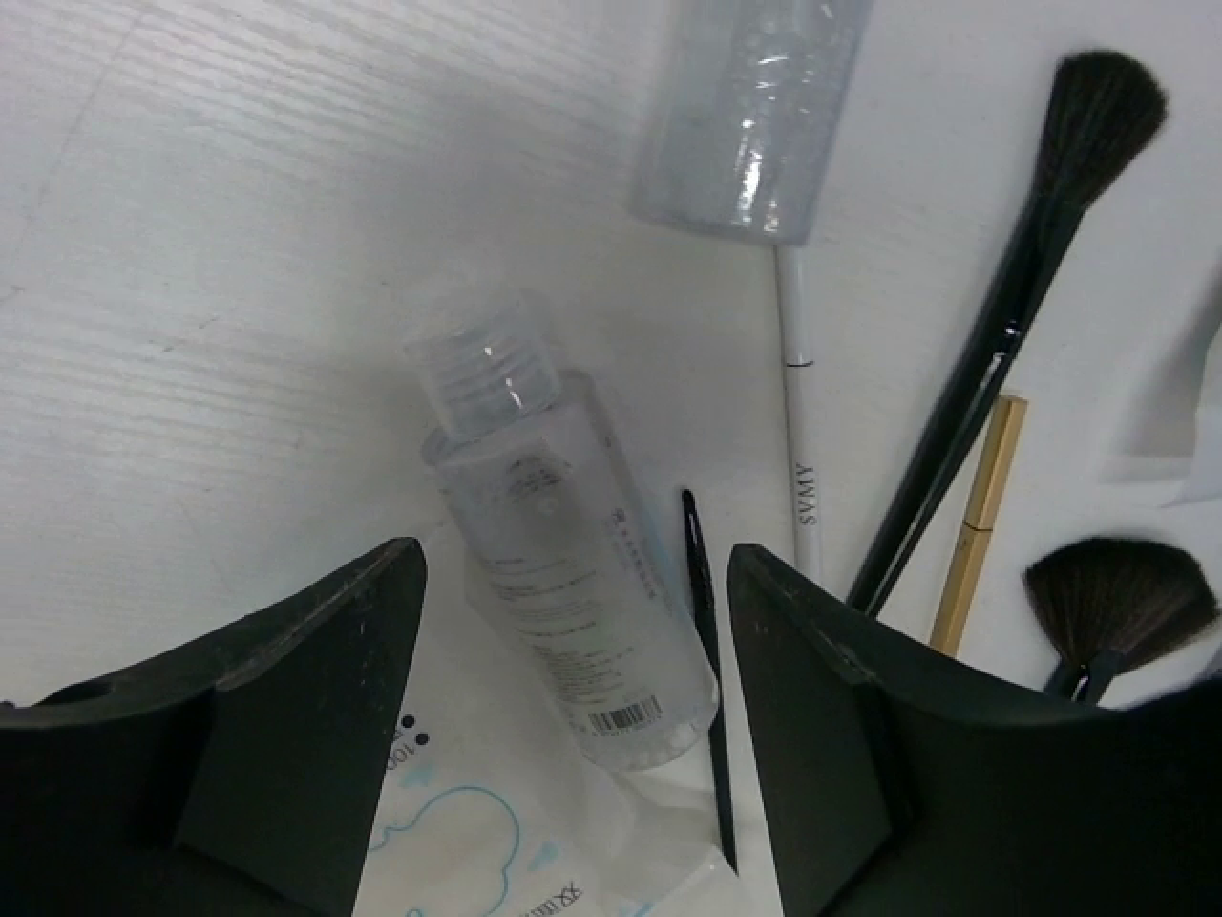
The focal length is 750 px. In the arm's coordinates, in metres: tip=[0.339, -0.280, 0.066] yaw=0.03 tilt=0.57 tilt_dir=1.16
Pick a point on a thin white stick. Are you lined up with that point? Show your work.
Thin white stick: at (791, 291)
Going straight down, the gripper lands at: (568, 538)
Gap right in the image: about 0.064 m
Gap up in the image: about 0.045 m
Image right, in the arm's axes = (cos(yaw), sin(yaw)) = (cos(0.03), sin(0.03)) = (1.000, 0.030)
Image up, in the arm's axes = (-sin(yaw), cos(yaw)) = (-0.030, 1.000)
Move = gap right * image right + gap up * image up = 0.064 * (1.000, 0.030) + 0.045 * (-0.030, 1.000) = (0.063, 0.047) m
Target = tip + move = (0.339, -0.280) + (0.063, 0.047) = (0.402, -0.233) m
Distance to move = sqrt(0.063^2 + 0.047^2) = 0.079 m
Lined up (within 0.02 m)? 0.079 >= 0.02, so no
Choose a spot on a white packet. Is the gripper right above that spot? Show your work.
White packet: at (499, 822)
Going straight down, the gripper lands at: (568, 538)
Gap right in the image: about -0.018 m
Gap up in the image: about -0.071 m
Image right, in the arm's axes = (cos(yaw), sin(yaw)) = (cos(0.03), sin(0.03)) = (1.000, 0.030)
Image up, in the arm's axes = (-sin(yaw), cos(yaw)) = (-0.030, 1.000)
Move = gap right * image right + gap up * image up = -0.018 * (1.000, 0.030) + (-0.071) * (-0.030, 1.000) = (-0.016, -0.072) m
Target = tip + move = (0.339, -0.280) + (-0.016, -0.072) = (0.323, -0.352) m
Distance to move = sqrt((-0.016)^2 + (-0.072)^2) = 0.074 m
Lined up (within 0.02 m)? 0.074 >= 0.02, so no
